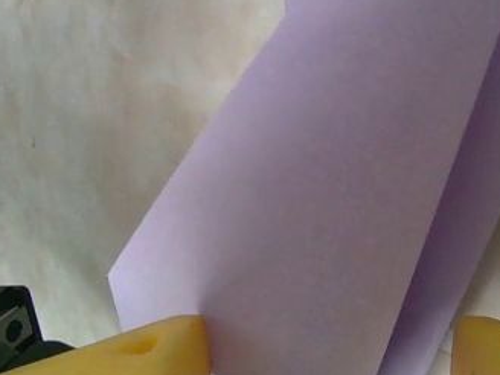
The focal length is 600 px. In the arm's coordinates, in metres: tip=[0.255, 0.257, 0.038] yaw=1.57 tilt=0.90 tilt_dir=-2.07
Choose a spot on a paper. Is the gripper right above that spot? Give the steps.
Paper: at (358, 191)
Going straight down, the gripper lands at: (332, 347)
Error right in the image ≈ 0.008 m
Error up in the image ≈ 0.026 m
Image right, in the arm's axes = (cos(yaw), sin(yaw)) = (cos(1.57), sin(1.57)) = (0.001, 1.000)
Image up, in the arm's axes = (-sin(yaw), cos(yaw)) = (-1.000, 0.001)
Move = error right × image right + error up × image up = 0.008 × (0.001, 1.000) + 0.026 × (-1.000, 0.001) = (-0.026, 0.008) m
Target = tip + move = (0.255, 0.257) + (-0.026, 0.008) = (0.229, 0.265) m
Distance to move = √((-0.026)² + 0.008²) = 0.027 m
Lined up (within 0.02 m)? 0.027 ≥ 0.02, so no
